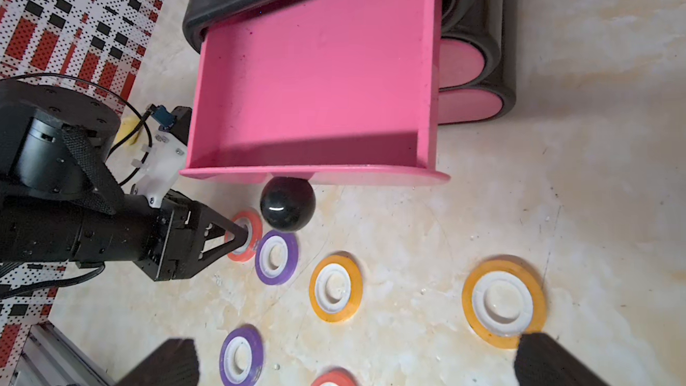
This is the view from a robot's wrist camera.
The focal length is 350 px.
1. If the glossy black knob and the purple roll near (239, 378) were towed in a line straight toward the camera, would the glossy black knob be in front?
yes
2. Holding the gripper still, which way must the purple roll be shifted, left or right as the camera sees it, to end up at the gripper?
right
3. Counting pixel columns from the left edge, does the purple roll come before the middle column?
yes
